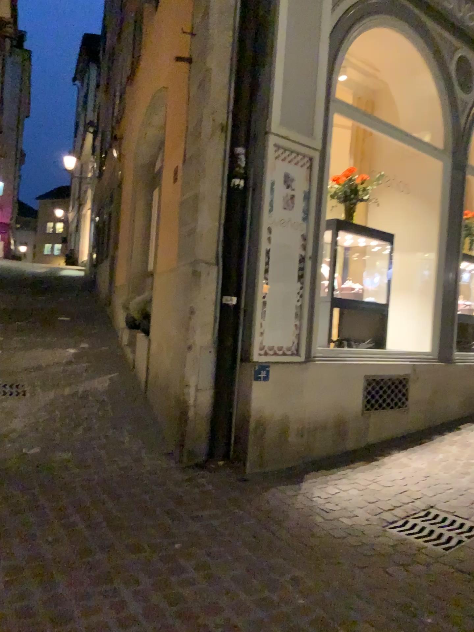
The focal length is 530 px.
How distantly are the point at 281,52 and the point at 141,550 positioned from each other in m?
3.34

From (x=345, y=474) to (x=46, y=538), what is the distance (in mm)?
2132

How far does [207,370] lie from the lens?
3.73 metres

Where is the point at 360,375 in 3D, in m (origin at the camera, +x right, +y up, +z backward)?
(1.07, -0.57, -4.52)

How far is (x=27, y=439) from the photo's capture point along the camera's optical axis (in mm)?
3705

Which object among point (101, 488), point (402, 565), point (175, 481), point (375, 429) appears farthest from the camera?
point (375, 429)

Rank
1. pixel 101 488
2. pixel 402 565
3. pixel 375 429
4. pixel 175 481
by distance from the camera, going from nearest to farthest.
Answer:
pixel 402 565
pixel 101 488
pixel 175 481
pixel 375 429

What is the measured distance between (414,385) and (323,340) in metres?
1.15

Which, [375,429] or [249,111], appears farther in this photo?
[375,429]

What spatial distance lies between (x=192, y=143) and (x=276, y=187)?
752mm

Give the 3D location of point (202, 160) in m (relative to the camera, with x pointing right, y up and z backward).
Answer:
(-0.25, 1.09, -3.87)

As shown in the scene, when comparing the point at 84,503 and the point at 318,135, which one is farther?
the point at 318,135

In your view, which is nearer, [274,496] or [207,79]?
[274,496]

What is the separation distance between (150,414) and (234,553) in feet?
7.44

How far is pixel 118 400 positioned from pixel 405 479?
2.56m

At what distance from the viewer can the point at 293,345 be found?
399 centimetres

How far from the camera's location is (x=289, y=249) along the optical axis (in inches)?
153

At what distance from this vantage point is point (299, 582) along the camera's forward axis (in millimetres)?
2223

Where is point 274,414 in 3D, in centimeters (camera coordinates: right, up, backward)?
(28, -77, -381)

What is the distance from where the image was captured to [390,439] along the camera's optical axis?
4.76 meters

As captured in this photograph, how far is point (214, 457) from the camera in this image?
12.2 ft

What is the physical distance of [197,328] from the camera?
12.2 ft

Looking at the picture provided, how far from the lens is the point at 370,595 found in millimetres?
2182
